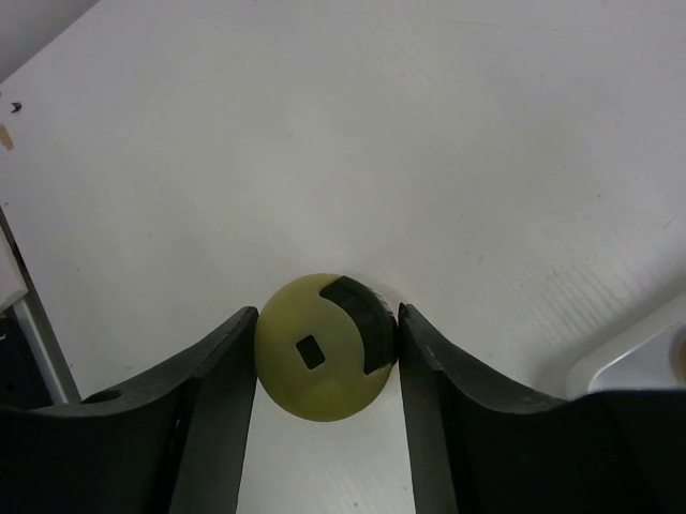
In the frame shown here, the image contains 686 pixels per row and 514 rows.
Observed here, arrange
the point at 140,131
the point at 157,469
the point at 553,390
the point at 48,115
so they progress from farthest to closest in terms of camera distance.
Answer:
the point at 48,115 > the point at 140,131 > the point at 553,390 > the point at 157,469

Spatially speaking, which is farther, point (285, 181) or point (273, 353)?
point (285, 181)

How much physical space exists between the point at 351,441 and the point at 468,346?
0.082 metres

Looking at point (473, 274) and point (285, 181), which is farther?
point (285, 181)

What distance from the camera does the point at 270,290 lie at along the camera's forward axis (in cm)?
25.3

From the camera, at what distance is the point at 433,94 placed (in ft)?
0.818

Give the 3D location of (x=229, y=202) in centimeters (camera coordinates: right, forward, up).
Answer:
(-7.3, 27.0, 3.6)

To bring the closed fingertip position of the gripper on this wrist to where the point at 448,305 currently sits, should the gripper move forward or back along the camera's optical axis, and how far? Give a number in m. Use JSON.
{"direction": "forward", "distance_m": 0.079}

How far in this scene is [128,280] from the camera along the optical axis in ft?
0.913

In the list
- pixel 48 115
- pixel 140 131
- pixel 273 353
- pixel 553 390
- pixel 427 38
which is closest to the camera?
pixel 273 353

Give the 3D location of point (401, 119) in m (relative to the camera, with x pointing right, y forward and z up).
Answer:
(0.033, 0.251, 0.084)

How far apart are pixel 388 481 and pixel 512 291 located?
119 mm

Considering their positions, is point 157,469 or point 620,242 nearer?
point 157,469

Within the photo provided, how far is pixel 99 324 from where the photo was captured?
0.278 metres

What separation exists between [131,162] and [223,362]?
24.9 centimetres

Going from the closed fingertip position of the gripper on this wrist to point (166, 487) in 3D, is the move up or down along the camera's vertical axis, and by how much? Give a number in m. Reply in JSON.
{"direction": "down", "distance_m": 0.017}

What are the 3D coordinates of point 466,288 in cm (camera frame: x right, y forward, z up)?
(6.5, 22.7, -1.5)

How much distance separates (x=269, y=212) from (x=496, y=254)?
0.135 m

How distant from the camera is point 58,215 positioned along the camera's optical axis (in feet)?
0.986

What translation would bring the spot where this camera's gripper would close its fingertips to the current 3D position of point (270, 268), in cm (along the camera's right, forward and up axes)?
(-4.0, 10.6, 1.4)

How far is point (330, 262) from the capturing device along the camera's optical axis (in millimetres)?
247

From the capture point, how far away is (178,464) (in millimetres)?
69

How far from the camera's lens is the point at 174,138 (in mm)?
288

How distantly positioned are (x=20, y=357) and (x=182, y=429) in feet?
0.915

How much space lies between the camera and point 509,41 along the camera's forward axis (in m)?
0.243

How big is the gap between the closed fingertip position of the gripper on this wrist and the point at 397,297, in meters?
0.093

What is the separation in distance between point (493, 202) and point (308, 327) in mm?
145
